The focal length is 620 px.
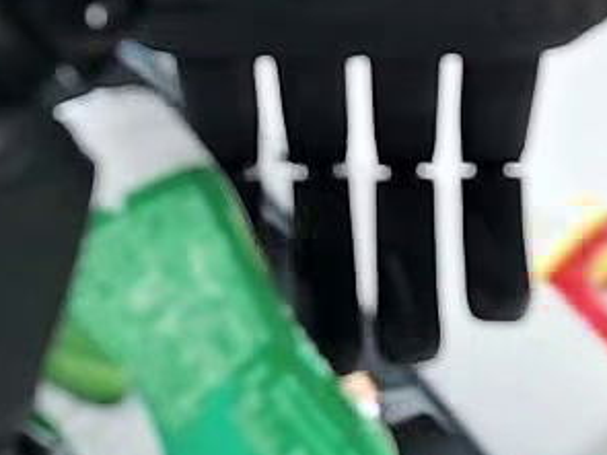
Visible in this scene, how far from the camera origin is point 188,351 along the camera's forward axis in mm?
87

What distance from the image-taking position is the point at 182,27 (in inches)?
2.92

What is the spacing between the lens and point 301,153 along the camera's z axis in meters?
0.107

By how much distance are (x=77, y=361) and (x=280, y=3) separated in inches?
2.07

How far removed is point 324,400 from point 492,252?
4.3 cm

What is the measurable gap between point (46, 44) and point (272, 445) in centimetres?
5.8

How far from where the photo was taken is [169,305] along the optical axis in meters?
0.085

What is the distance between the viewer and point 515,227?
0.113 metres

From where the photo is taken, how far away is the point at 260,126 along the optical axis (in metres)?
0.108

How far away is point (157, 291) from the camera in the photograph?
0.278ft

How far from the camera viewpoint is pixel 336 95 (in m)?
0.097

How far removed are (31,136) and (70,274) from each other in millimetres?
16

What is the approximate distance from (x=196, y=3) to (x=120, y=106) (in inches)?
0.88

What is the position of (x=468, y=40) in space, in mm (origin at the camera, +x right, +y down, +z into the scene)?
(21, -24, 78)

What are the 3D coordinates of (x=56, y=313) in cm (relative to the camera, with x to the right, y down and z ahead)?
(-2.7, 1.0, 7.4)

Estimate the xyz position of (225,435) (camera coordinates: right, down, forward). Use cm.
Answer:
(-1.0, 2.8, 8.8)

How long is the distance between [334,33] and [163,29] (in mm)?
20

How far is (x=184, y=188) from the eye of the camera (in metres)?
0.085
